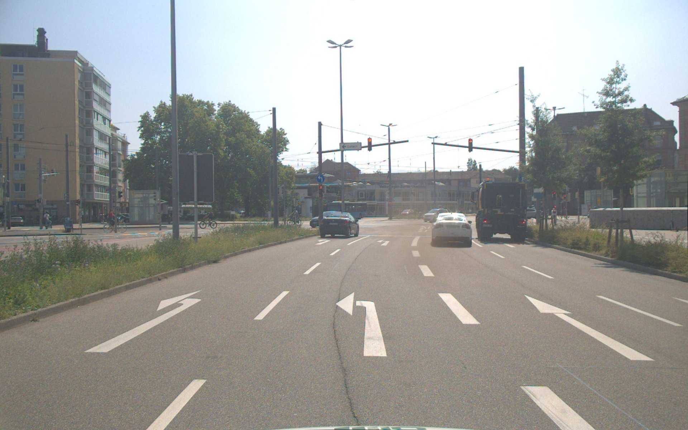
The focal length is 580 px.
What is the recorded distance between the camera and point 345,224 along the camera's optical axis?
32.4 m

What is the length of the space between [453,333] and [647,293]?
19.8ft

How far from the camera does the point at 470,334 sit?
7401 mm

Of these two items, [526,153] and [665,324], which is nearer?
[665,324]

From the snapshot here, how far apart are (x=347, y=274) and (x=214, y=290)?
3973 millimetres

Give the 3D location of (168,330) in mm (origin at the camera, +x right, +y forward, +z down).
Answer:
(-2336, 7443, 1460)

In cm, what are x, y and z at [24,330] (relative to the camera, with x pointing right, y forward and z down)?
(-418, 743, 146)

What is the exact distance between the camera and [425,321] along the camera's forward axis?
27.2 feet

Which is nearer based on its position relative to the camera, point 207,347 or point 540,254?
point 207,347

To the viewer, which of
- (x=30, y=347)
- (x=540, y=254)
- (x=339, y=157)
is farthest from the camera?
(x=339, y=157)

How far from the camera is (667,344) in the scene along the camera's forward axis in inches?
273

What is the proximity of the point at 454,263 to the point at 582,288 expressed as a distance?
5.53m

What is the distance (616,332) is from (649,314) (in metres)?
1.82

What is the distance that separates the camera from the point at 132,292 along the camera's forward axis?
1080 centimetres

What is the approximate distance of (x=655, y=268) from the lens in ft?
50.4

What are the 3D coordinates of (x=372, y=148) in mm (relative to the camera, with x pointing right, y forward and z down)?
(1582, 39385, -4090)

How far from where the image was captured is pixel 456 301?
10127 millimetres

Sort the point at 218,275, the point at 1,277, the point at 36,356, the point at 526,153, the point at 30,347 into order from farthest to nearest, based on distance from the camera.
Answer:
1. the point at 526,153
2. the point at 218,275
3. the point at 1,277
4. the point at 30,347
5. the point at 36,356

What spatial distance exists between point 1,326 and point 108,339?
1475 mm

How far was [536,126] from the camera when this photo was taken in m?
31.3

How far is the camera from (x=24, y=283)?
889 cm

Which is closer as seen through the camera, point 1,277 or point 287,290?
point 1,277

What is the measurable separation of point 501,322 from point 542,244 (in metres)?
19.8
